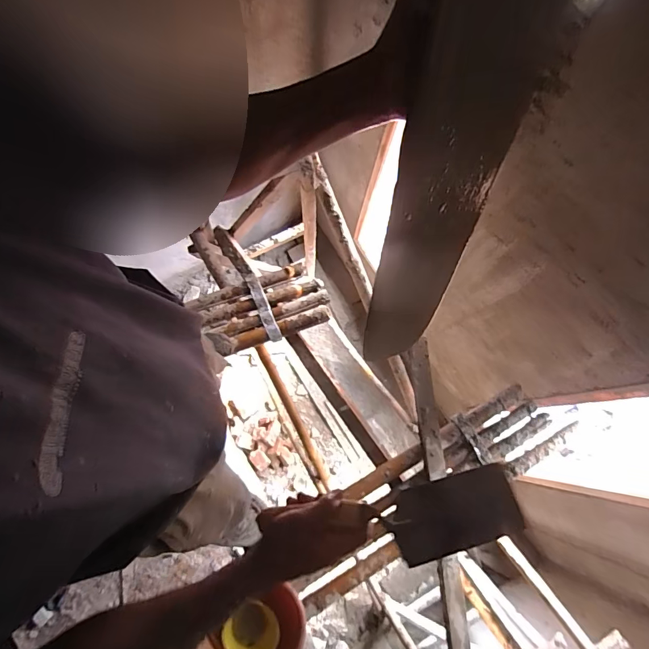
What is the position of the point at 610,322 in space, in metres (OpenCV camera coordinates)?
(0.831, -0.002, 1.231)

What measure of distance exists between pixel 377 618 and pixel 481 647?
33.98 inches

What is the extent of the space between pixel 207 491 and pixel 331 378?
2.552 ft

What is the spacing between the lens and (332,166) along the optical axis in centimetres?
208.0

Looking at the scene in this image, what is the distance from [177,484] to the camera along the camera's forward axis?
1.272 ft

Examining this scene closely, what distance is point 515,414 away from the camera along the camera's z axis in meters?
1.31

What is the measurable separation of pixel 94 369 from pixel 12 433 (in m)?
0.08

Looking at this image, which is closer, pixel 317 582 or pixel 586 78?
pixel 586 78

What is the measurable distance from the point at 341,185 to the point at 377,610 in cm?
243.6

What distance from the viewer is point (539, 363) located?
1611 mm

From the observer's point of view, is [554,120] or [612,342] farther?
[612,342]

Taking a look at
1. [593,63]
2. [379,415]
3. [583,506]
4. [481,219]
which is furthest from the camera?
[379,415]

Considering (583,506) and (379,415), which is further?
(379,415)

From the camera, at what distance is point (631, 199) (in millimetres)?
995

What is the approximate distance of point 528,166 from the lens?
116.1 centimetres

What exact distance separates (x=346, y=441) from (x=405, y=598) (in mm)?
928

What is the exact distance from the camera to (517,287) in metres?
1.50

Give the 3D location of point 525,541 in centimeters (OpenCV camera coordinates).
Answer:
(115.1, 125.6, 236.5)

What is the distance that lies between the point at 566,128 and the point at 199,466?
1.12 metres

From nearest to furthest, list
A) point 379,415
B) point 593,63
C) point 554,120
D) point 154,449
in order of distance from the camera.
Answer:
point 154,449 < point 593,63 < point 554,120 < point 379,415

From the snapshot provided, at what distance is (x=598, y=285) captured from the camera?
3.880ft

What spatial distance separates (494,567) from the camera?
2.35m

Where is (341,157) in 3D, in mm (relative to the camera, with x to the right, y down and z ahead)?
(79, -805, 1994)
